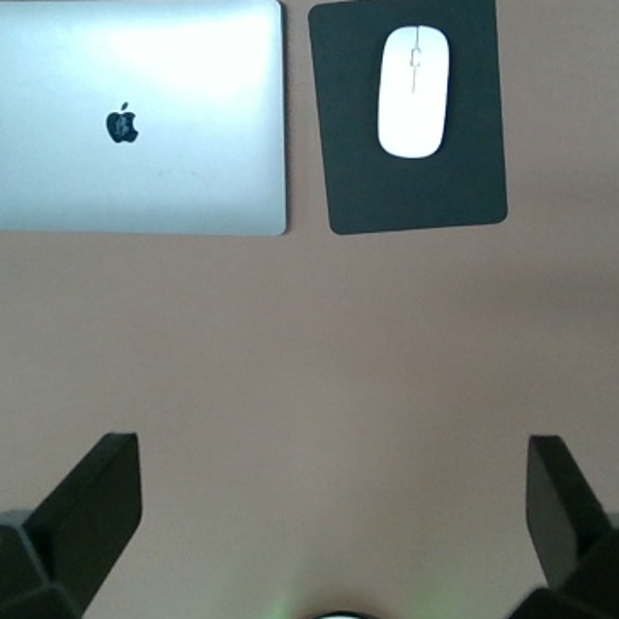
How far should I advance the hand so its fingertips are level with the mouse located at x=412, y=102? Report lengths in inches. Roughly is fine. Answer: about 17 inches
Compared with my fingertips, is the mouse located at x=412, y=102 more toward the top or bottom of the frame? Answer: top
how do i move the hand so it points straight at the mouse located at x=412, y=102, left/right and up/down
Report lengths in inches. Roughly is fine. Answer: right by 2 inches / up by 5 inches
